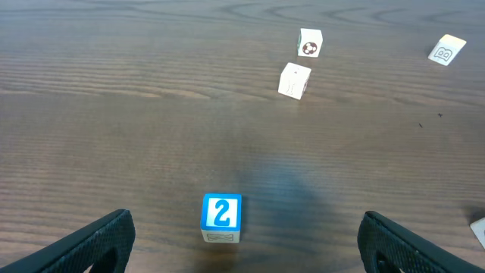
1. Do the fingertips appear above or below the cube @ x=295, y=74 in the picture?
below
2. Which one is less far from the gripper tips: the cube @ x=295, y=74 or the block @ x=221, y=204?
the block
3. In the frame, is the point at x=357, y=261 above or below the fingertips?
below
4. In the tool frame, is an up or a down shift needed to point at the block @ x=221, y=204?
down
